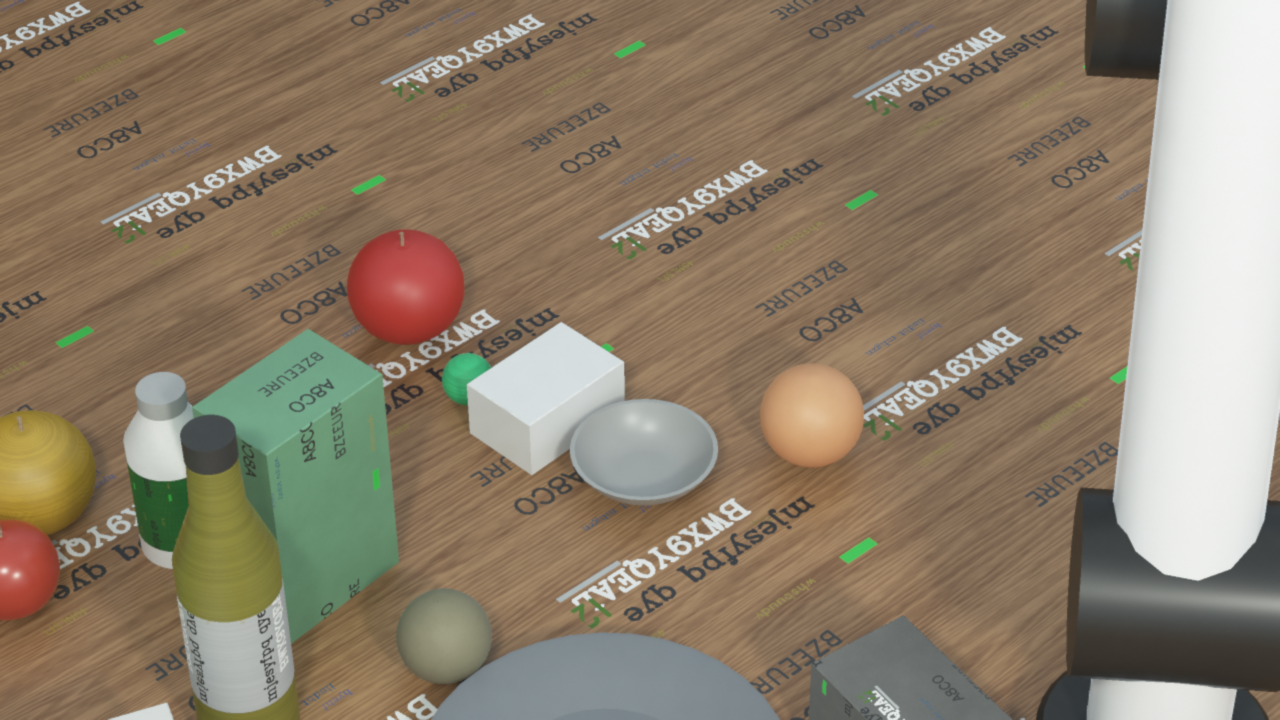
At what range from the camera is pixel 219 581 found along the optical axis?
162.9 centimetres

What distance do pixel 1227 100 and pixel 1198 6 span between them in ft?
0.16

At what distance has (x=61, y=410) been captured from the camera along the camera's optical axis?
1953 mm

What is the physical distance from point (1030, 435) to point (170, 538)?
1.831 ft

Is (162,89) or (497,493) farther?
(162,89)

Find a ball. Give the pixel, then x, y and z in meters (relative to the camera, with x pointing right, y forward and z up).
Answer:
(462, 375), at (-0.116, 1.929, -0.010)

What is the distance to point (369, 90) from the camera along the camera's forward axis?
2.22 meters

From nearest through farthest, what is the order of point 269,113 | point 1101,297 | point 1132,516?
point 1132,516 < point 1101,297 < point 269,113

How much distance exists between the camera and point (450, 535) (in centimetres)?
186.0

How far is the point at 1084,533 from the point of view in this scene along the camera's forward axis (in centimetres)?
157.1

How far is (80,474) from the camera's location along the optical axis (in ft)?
6.01

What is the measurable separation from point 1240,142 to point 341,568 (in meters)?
0.64

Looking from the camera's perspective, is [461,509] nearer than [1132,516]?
No

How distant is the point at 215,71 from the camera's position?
2240 mm

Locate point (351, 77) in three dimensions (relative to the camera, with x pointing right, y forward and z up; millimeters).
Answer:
(-218, 2233, 214)

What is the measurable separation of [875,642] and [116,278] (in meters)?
0.66

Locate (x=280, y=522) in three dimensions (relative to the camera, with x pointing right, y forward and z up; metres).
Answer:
(-0.210, 1.726, -0.095)

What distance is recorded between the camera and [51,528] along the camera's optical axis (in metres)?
1.83
